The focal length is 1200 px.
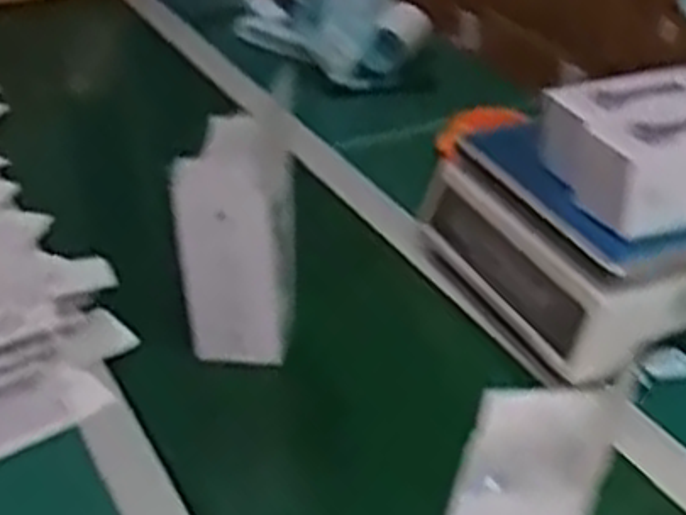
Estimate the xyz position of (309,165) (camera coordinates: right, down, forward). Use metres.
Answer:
(-0.027, -0.075, 0.971)

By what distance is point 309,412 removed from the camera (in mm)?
1058

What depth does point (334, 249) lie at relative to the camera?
3.355ft

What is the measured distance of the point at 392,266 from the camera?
40.88 inches

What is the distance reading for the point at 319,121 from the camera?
4.926 feet

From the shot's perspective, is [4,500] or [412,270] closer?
[4,500]

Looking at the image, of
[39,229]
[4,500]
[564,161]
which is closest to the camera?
[4,500]

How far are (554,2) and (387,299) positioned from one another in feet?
4.59

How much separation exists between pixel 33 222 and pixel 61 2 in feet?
2.20

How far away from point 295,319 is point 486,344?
169 mm

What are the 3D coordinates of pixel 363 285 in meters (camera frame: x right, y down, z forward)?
(0.018, 0.024, 1.038)

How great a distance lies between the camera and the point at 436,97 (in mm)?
1532

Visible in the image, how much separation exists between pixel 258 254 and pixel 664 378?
340 millimetres

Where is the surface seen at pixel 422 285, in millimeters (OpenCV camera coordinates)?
(69, 24, 1043)

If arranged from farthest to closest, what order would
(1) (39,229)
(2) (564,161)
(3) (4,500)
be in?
1. (1) (39,229)
2. (2) (564,161)
3. (3) (4,500)

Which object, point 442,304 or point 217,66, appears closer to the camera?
point 442,304

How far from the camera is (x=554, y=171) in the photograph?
100.5 centimetres

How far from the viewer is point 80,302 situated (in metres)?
1.02

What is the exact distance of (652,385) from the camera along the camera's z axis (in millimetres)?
959

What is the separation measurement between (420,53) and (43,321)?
0.70 metres

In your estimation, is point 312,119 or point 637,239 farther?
point 312,119

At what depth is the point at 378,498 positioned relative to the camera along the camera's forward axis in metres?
1.06

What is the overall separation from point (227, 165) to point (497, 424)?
35.4 cm
